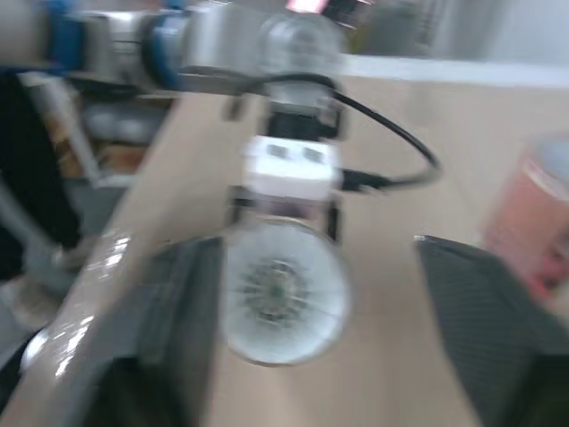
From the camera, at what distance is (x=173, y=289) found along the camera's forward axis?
6.5 centimetres

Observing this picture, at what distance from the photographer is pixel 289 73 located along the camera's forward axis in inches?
9.68

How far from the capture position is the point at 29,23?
27.0cm

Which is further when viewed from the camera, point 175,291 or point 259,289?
point 259,289

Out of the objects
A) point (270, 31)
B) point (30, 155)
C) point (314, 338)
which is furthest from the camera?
point (30, 155)

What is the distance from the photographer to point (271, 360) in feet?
0.54

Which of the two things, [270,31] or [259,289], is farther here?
[270,31]

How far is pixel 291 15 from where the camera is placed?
247 mm

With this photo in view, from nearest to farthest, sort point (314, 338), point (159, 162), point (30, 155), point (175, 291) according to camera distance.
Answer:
point (175, 291)
point (314, 338)
point (159, 162)
point (30, 155)

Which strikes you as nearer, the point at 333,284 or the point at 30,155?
the point at 333,284

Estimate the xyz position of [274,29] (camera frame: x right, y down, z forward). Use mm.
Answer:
(-7, -129, 247)

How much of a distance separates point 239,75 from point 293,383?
0.23 meters

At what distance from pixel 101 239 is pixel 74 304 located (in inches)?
3.01

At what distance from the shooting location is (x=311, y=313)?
0.557 ft

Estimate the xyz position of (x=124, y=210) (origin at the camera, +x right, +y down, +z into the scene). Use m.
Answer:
(-0.176, -0.003, 0.385)

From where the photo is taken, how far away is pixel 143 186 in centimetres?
41.6

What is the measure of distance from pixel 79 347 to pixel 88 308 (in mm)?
35

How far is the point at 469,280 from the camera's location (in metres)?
0.08

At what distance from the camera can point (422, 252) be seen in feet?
0.33

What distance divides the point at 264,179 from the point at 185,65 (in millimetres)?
141

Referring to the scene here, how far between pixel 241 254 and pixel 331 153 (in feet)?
0.27

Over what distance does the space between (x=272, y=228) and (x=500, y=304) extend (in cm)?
11.9

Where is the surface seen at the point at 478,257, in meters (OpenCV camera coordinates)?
(0.044, 0.010, 0.079)
